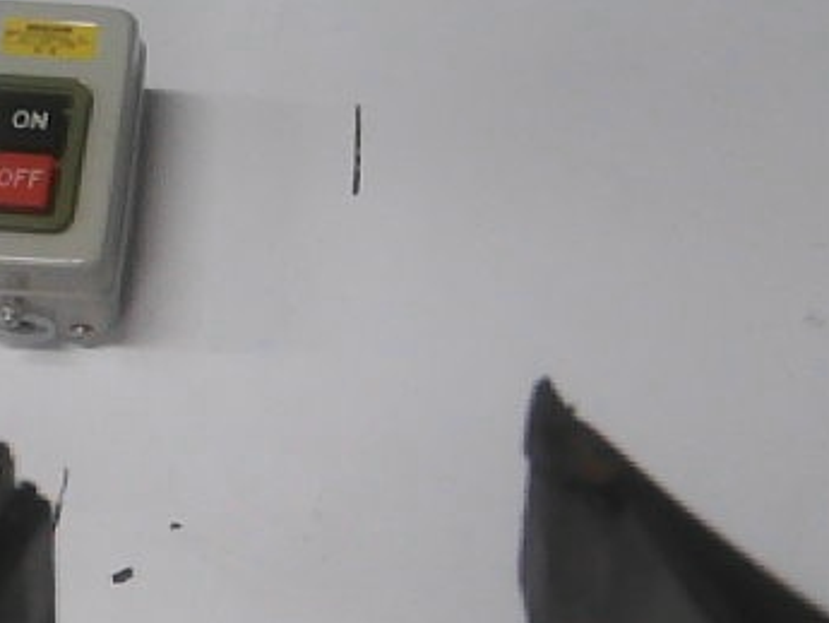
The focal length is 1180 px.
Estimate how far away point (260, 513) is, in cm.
34.5
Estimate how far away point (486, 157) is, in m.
0.412
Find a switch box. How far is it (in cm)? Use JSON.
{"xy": [20, 241], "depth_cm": 33.1}
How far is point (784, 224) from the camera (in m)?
0.402
